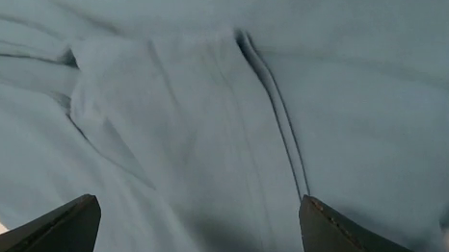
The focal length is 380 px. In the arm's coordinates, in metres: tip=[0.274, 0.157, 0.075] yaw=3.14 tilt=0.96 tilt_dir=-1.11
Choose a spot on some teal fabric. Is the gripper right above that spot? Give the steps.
Teal fabric: pixel (225, 118)
Where the gripper would land: (266, 187)
Offset right in the picture ≈ -0.025 m
Offset up in the picture ≈ 0.037 m
Picture right, in the arm's axes = (cos(yaw), sin(yaw)) = (cos(3.14), sin(3.14)) = (-1.000, 0.002)
Picture up, in the arm's axes = (-sin(yaw), cos(yaw)) = (-0.002, -1.000)
Move = offset right · picture right + offset up · picture up = -0.025 · (-1.000, 0.002) + 0.037 · (-0.002, -1.000) = (0.025, -0.037) m
Target = tip + move = (0.274, 0.157) + (0.025, -0.037) = (0.299, 0.120) m
Length of the move = √(0.025² + (-0.037)²) = 0.045 m
Lined up (within 0.02 m)? 0.045 ≥ 0.02, so no
